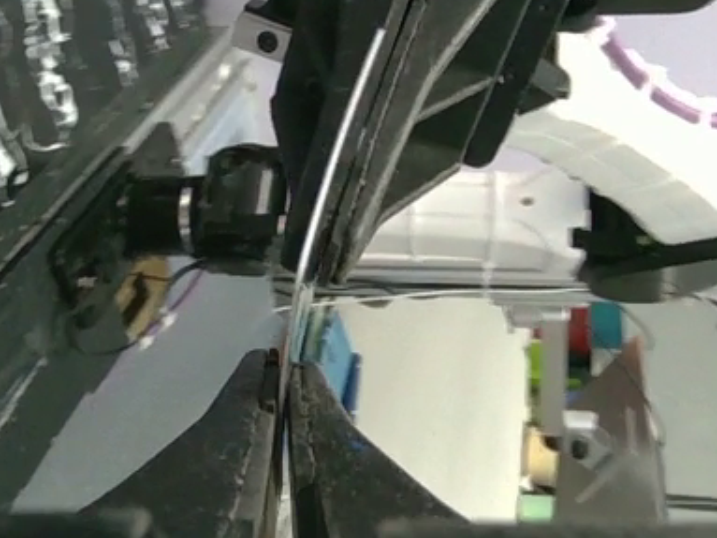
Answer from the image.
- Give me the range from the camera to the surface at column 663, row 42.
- Along the camera's viewing axis, the surface at column 663, row 42 is 71.5 cm out.
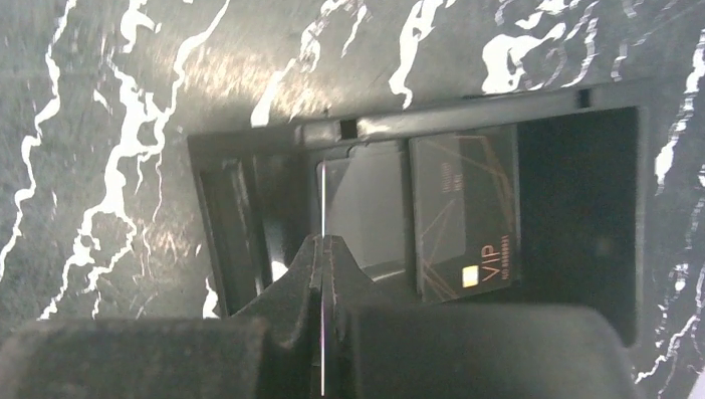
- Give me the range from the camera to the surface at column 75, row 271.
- Along the camera's viewing axis, the surface at column 75, row 271 is 19.9 cm out.
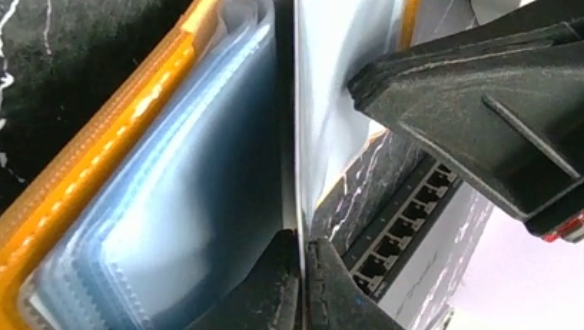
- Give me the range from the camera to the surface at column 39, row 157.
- Along the camera's viewing axis, the surface at column 39, row 157 is 9.6 cm out.
